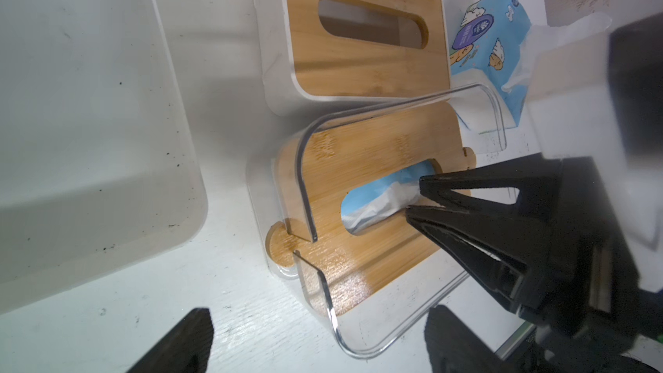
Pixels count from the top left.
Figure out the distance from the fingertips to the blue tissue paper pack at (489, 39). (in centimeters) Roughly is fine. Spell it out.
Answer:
thirty-four centimetres
